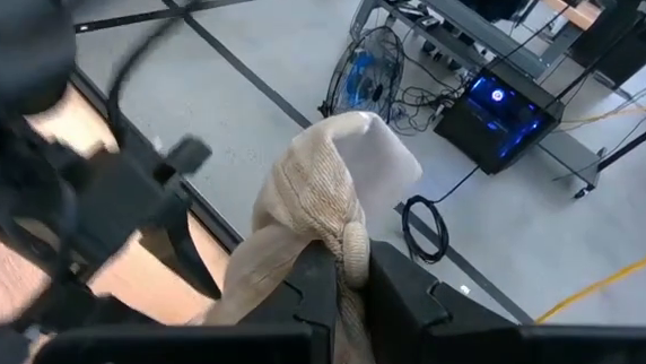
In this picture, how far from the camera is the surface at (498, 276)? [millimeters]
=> 1771 millimeters
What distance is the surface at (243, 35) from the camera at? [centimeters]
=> 230.3 centimeters
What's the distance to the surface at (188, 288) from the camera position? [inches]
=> 15.7 inches
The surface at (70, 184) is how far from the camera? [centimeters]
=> 18.4 centimeters
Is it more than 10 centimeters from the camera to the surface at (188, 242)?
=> yes
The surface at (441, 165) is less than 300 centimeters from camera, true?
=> yes
